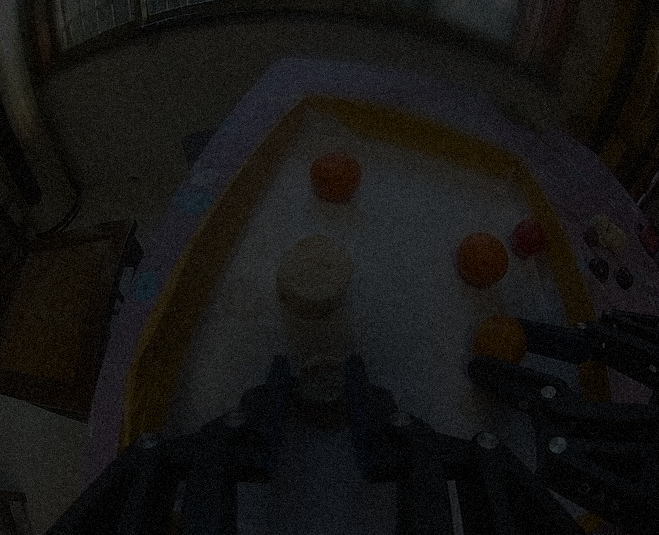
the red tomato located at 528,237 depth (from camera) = 19 cm
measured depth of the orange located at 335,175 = 18 cm
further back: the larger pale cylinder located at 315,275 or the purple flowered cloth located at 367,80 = the purple flowered cloth
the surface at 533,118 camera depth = 52 cm
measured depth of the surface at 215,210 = 12 cm
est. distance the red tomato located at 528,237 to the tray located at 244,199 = 20 cm
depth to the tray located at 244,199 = 16 cm
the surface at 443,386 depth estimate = 13 cm
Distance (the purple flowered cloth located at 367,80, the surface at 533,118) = 48 cm
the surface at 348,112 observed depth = 24 cm
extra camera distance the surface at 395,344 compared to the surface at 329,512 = 5 cm
